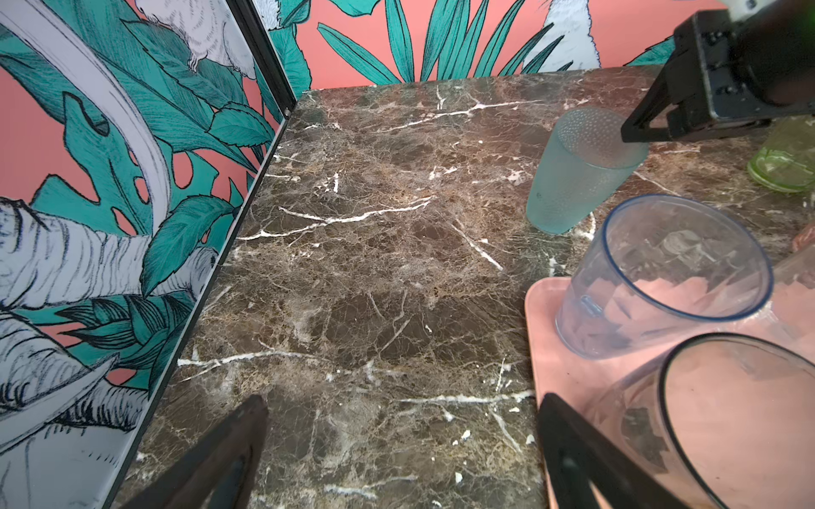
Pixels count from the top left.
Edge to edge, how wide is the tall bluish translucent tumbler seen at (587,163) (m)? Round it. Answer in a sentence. The span of the tall bluish translucent tumbler seen at (587,163) from edge to edge is 0.08 m.
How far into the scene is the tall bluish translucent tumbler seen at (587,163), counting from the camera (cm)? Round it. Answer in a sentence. From the lens, the tall bluish translucent tumbler seen at (587,163) is about 26 cm away.
